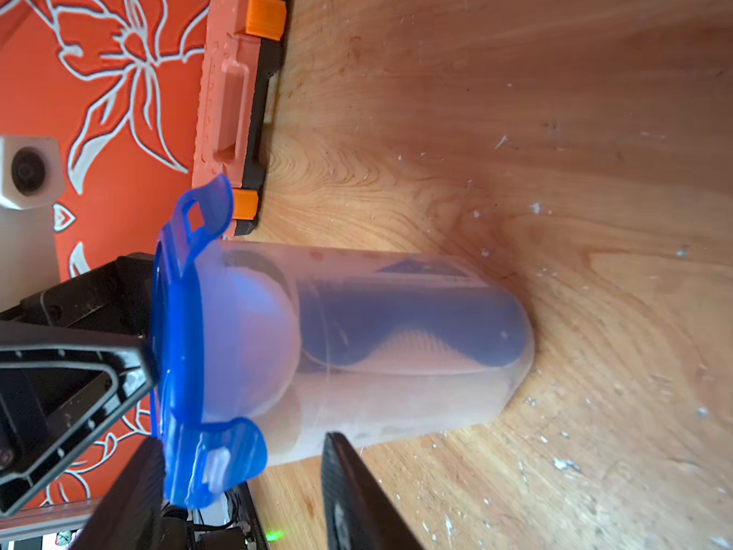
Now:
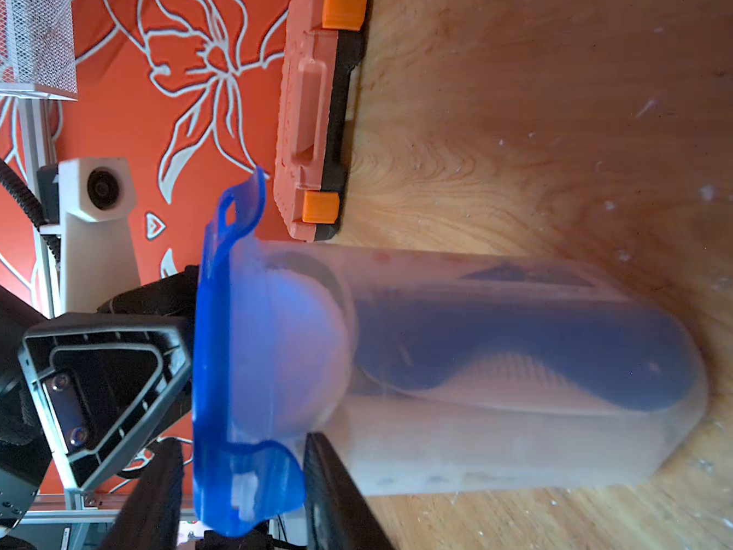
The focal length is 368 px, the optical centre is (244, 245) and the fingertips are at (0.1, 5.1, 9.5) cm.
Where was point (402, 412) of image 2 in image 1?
[338, 384]
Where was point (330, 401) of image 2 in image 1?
[285, 379]
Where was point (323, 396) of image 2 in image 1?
[279, 376]
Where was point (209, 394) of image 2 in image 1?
[184, 382]
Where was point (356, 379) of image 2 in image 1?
[301, 360]
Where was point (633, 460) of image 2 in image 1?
[489, 404]
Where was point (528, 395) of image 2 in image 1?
[426, 362]
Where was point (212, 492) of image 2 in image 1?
[184, 470]
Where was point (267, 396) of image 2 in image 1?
[235, 379]
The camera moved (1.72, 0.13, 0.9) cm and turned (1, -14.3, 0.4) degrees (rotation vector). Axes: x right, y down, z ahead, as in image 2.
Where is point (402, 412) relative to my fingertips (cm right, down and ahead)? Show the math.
Same point in image 1: (338, 384)
Lens distortion: small
With the camera's turn undone = (338, 384) rotated by (-1, 14.3, -0.4) degrees = (447, 405)
Shift in x = 447 − 402 = 45 px
Pixels from centre = 447 − 244 = 203 px
Depth = (focal length × move right − pixels from centre × move ahead) ÷ shift = (368 × 1.72 − 203 × 0.9) ÷ 45 = (632.96 − 182.7) ÷ 45 = 450.26 ÷ 45 = 10.0 cm
Right of the camera ≈ 4.3 cm
Down from the camera ≈ 4.2 cm
From the fingertips = (right, down, depth) − fingertips = (4.3, 4.2, 10.0) − (0.1, 5.1, 9.5) = (4.2, -0.9, 0.5) cm
Between the fingers? maybe
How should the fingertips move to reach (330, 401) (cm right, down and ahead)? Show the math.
Same point in image 1: (285, 379)
Lens distortion: small
With the camera's turn undone = (285, 379) rotated by (-1, 14.3, -0.4) degrees = (384, 394)
Shift in x = 384 − 330 = 54 px
Pixels from centre = 384 − 244 = 140 px
Depth = (focal length × move right − pixels from centre × move ahead) ÷ shift = (368 × 1.72 − 140 × 0.9) ÷ 54 = (632.96 − 126) ÷ 54 = 506.96 ÷ 54 = 9.4 cm
Right of the camera ≈ 2.2 cm
Down from the camera ≈ 3.7 cm
From the fingertips = (right, down, depth) − fingertips = (2.2, 3.7, 9.4) − (0.1, 5.1, 9.5) = (2.1, -1.4, -0.1) cm
Between the fingers? maybe
